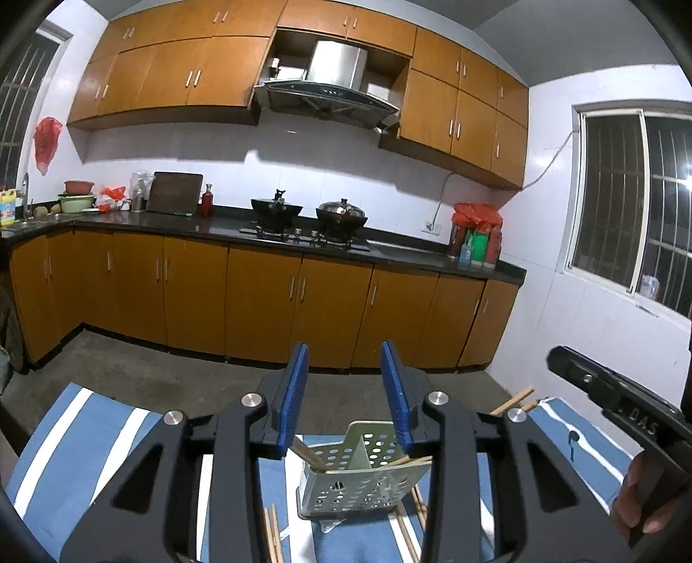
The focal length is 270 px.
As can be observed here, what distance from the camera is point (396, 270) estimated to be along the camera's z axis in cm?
144.3

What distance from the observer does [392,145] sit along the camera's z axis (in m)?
1.639

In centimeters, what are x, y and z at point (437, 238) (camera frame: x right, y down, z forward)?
(74.1, -34.0, 204.5)

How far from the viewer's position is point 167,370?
119.7cm

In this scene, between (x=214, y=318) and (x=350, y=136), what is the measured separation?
4.905ft

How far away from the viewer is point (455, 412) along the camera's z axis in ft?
0.241

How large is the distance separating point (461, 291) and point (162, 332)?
1841 mm

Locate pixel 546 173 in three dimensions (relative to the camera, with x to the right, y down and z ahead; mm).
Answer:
(1481, -792, 1420)

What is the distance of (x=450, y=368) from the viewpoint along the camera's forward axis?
181.6 cm

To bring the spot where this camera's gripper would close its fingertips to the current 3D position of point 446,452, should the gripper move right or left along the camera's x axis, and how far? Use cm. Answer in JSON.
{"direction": "right", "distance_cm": 2.8}

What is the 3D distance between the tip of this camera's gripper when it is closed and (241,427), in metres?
0.071

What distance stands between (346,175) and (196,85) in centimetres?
121.6

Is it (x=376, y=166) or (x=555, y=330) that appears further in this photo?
(x=376, y=166)

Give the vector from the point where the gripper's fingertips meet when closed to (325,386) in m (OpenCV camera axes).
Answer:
(-0.112, 0.569, 1.324)

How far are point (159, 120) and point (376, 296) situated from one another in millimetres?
1958

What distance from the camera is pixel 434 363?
1.707 meters

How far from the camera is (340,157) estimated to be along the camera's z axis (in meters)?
1.740

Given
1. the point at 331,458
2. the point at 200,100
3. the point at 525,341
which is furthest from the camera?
the point at 525,341

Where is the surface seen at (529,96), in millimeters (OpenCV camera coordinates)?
(1579, -1582, 1450)

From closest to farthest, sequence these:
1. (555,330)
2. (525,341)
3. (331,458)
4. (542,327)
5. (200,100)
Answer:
(331,458) < (200,100) < (555,330) < (542,327) < (525,341)

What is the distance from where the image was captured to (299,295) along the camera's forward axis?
1376 mm

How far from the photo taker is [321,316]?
4.720 feet

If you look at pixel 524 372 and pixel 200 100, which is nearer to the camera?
pixel 200 100

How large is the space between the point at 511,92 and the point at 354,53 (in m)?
1.291

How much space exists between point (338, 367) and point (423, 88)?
185.6 centimetres

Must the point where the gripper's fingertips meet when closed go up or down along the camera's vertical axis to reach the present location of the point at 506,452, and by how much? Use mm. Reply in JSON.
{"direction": "down", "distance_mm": 18}

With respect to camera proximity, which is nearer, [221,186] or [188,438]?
[188,438]
